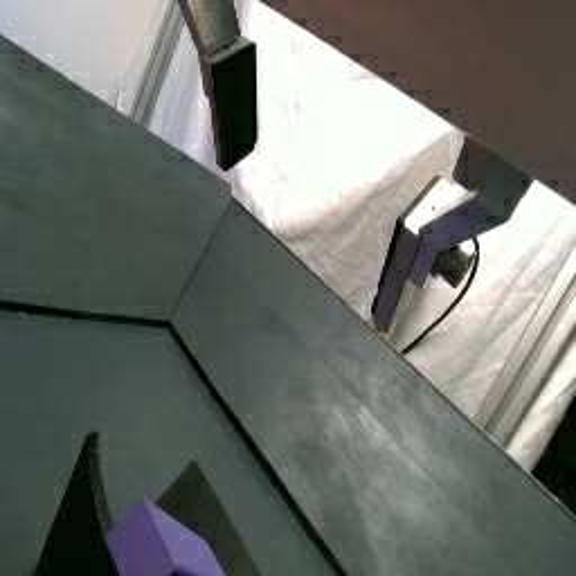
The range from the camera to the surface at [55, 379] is 30.9 centimeters.
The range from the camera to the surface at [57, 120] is 38.9 centimeters.
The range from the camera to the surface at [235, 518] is 31.6 centimeters.
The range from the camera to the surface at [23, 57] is 36.7 centimeters.
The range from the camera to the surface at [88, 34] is 84.7 centimeters.
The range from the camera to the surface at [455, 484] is 37.3 centimeters.
